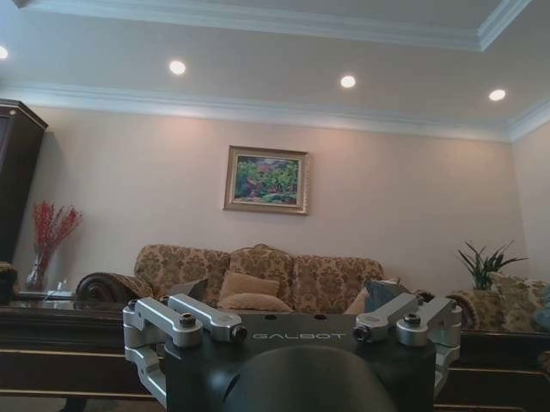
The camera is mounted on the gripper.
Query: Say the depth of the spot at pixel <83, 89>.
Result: 335.7 cm
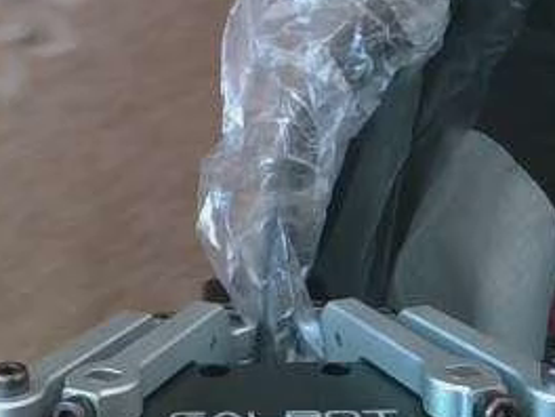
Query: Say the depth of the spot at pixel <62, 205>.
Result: 52.2 cm
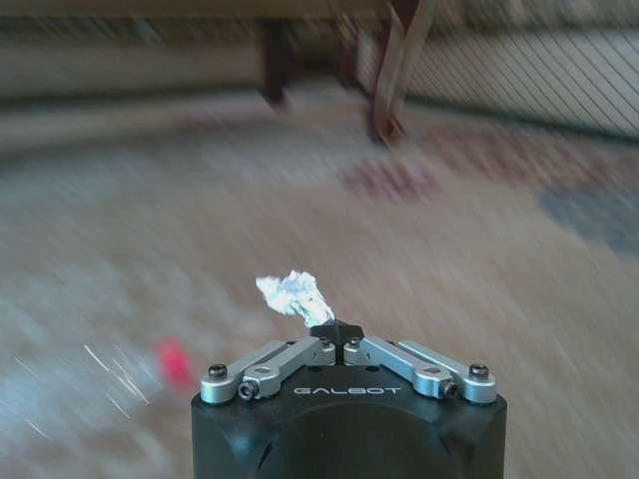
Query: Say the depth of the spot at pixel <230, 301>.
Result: 49.6 cm
